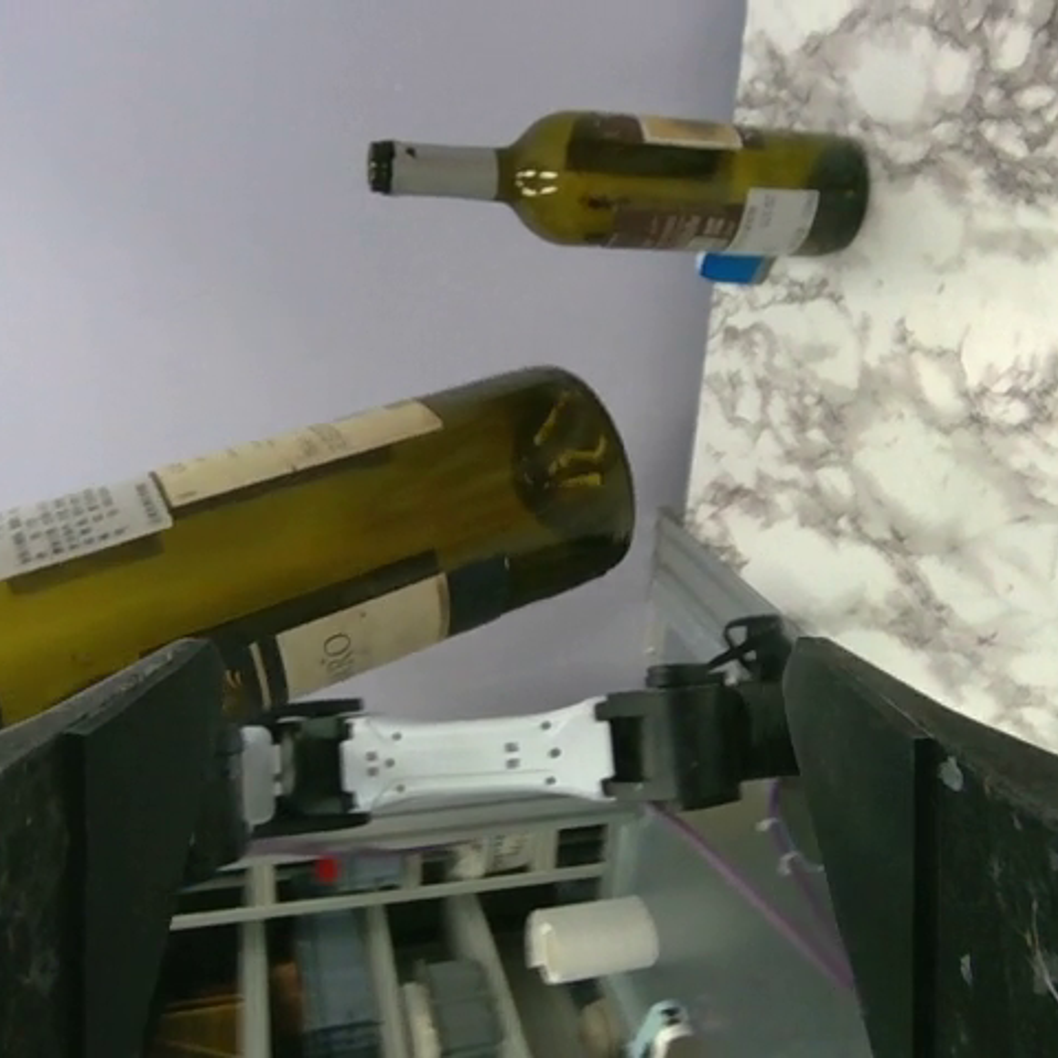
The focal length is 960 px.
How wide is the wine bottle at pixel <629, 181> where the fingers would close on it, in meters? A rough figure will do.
My estimate is 0.07 meters.

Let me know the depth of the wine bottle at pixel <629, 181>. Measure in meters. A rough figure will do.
Maybe 0.53 meters.

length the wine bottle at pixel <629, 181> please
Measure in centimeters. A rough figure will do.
My estimate is 29 centimeters.

